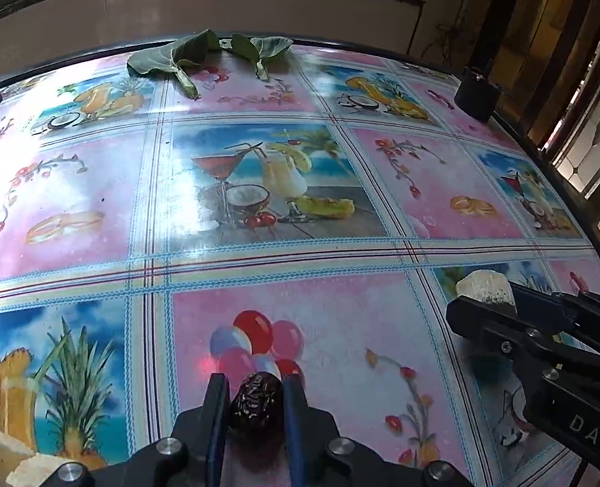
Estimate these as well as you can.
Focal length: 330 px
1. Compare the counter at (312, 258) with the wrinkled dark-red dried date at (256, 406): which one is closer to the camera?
Pretty sure it's the wrinkled dark-red dried date.
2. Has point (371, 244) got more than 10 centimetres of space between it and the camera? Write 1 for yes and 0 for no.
1
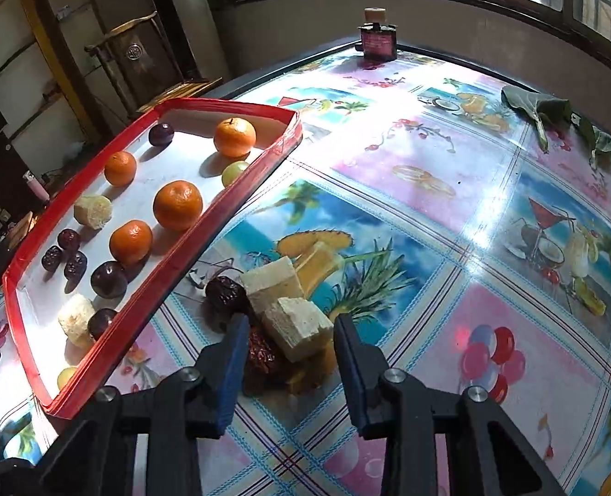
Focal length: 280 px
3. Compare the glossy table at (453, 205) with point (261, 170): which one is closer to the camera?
Pretty sure it's the glossy table at (453, 205).
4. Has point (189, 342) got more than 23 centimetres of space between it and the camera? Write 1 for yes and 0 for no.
0
